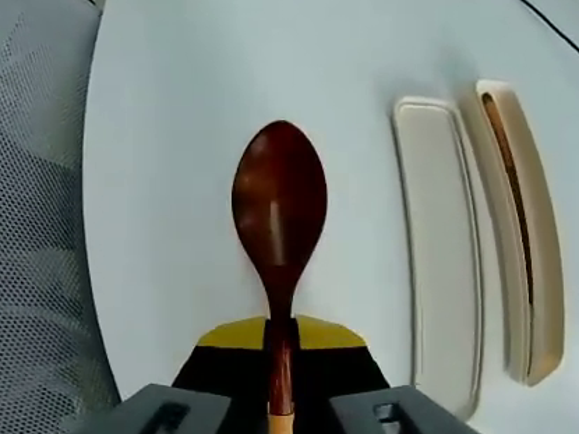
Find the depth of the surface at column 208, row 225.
17.2 centimetres from the camera.

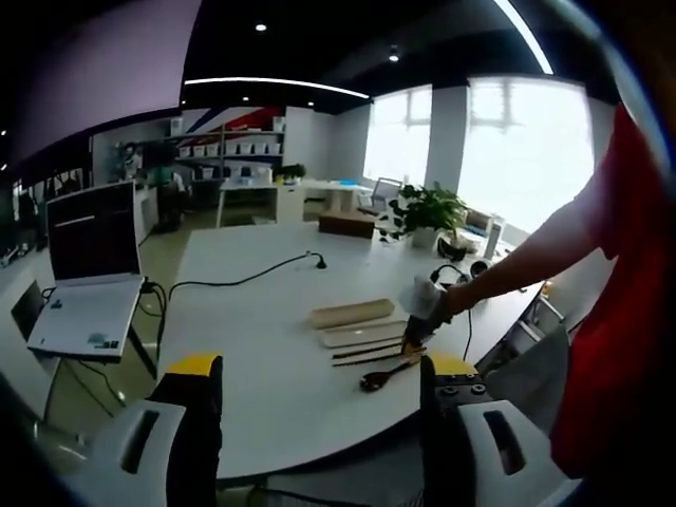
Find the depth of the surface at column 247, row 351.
43.3 centimetres from the camera.

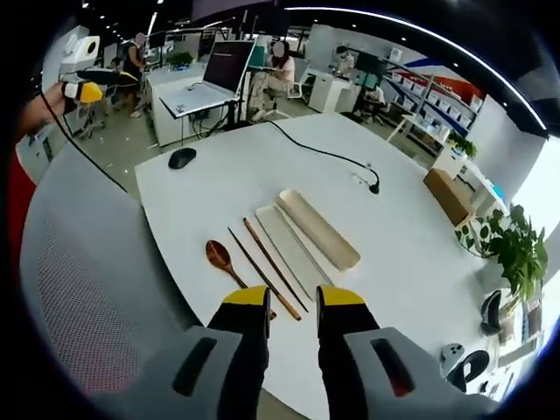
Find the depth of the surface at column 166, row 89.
140.0 centimetres from the camera.

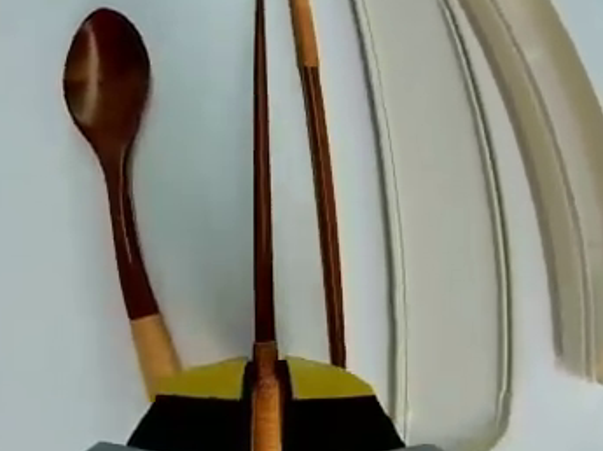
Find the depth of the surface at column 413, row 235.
14.2 centimetres from the camera.

